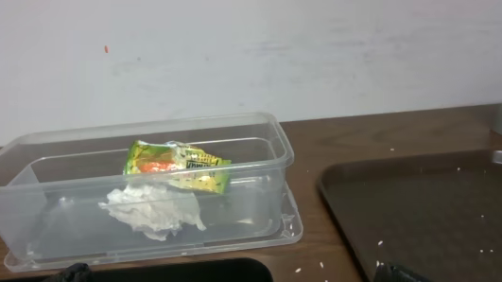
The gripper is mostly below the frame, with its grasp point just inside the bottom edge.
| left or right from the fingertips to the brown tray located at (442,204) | right |
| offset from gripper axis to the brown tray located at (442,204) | right: 24.9 cm; down: 12.4 cm |
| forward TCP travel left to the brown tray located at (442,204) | 23.8 cm |
